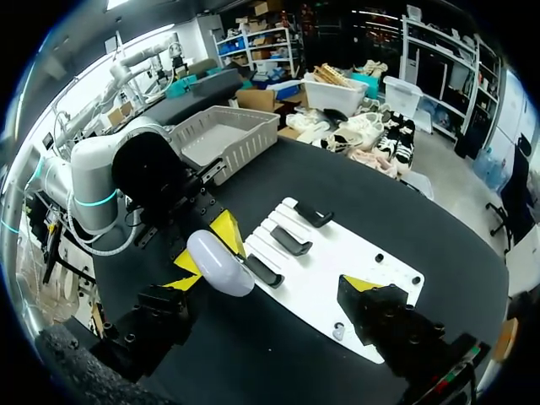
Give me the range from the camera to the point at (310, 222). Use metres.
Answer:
~0.288 m
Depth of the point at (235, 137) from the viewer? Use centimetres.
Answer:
~53.3 cm
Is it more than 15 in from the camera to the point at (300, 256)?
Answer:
no
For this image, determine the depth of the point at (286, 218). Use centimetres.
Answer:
~31.3 cm
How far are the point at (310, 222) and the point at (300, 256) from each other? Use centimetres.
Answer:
~5.8 cm
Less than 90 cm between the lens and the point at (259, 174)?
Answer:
yes
